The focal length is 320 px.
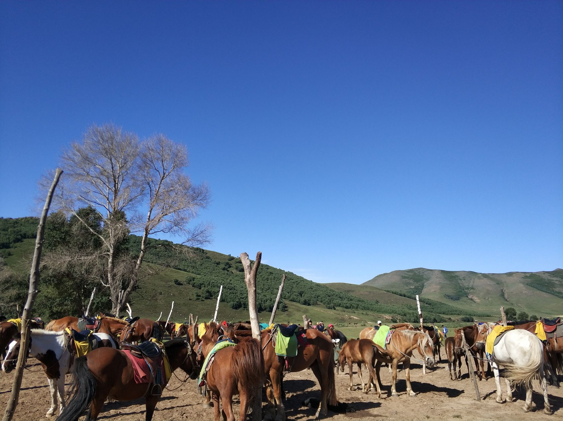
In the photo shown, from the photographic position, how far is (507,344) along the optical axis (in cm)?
843

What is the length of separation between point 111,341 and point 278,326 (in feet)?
14.1

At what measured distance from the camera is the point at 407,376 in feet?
32.4

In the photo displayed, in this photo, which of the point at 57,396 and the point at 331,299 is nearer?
the point at 57,396

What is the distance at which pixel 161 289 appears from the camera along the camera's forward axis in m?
47.6

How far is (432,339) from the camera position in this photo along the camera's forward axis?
395 inches

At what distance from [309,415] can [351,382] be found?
3.44 m

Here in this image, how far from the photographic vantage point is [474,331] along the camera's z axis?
37.0ft

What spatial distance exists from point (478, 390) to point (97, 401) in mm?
9615

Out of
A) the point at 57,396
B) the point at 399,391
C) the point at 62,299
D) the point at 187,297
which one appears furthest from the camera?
the point at 187,297

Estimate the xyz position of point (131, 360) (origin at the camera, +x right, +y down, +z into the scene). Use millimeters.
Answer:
(-2490, 2504, 5355)

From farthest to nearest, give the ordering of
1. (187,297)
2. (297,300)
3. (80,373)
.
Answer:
(297,300), (187,297), (80,373)

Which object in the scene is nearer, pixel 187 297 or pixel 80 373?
pixel 80 373

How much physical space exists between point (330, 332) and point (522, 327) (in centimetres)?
767

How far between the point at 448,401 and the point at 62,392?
9.72 m

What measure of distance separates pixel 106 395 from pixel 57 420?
2.60ft

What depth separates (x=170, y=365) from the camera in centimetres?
641

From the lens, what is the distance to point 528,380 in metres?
7.78

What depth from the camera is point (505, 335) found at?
8625 mm

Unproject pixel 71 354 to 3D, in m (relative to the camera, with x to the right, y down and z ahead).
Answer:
(-4.46, 3.07, 6.85)

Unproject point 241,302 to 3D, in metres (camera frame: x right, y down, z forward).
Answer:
(-6.30, 14.47, 50.56)

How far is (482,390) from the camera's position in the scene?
1012 cm

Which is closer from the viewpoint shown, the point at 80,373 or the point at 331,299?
the point at 80,373
